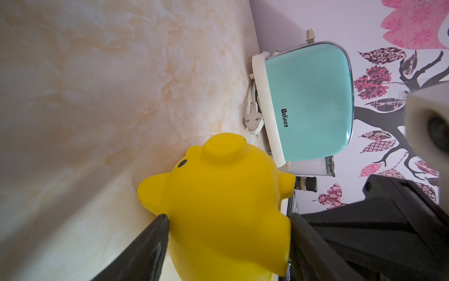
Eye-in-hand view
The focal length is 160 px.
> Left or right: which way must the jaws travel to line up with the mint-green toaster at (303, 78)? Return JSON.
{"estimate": "right"}
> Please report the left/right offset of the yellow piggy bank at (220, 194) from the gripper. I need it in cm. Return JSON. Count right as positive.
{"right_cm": -0.3}
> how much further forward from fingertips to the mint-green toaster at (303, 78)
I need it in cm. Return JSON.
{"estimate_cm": 28.8}
